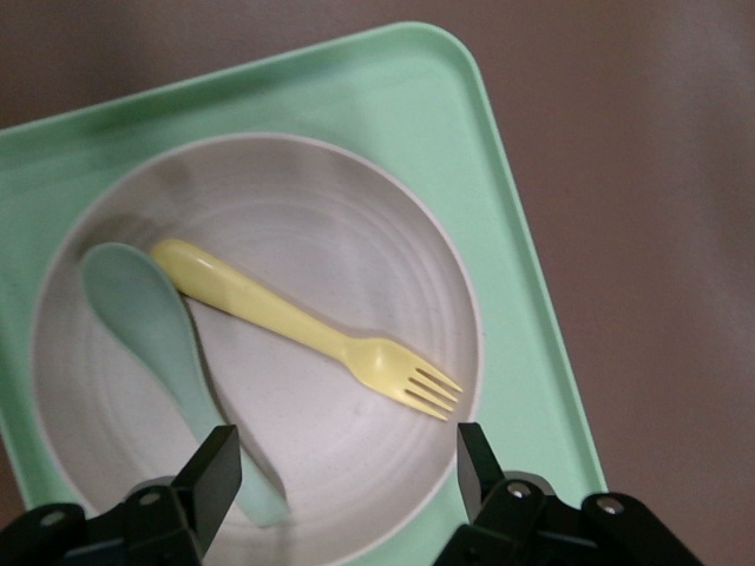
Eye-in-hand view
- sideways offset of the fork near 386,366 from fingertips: 1.4 centimetres to the right.
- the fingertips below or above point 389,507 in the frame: Above.
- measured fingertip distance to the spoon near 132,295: 11.8 centimetres.
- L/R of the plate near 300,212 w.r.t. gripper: Left.
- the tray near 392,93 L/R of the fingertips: Right.
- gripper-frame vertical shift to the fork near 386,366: 1.4 centimetres up.
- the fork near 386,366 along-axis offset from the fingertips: 5.7 centimetres.
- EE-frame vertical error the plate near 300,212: 8.7 centimetres up.
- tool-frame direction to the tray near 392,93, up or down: Up.
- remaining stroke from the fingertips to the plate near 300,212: 6.8 centimetres.
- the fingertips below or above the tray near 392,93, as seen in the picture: Below.
